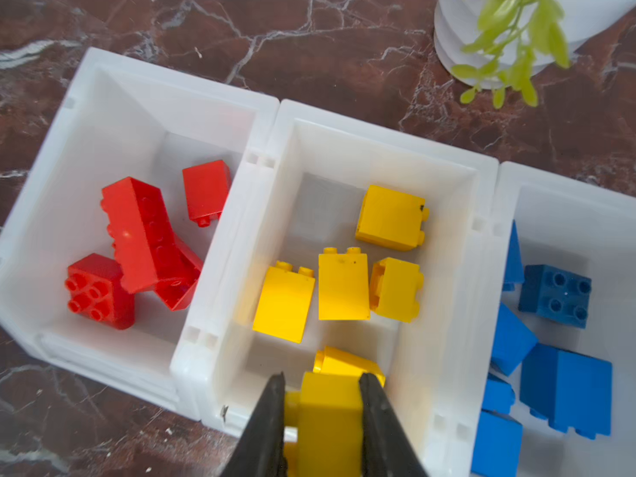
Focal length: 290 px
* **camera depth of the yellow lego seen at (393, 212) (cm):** 19
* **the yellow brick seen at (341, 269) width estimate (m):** 0.03
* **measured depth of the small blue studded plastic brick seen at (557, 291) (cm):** 19
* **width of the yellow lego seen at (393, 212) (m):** 0.04
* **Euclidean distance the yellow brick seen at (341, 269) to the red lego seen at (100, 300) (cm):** 16
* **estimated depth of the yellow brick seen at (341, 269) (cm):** 19
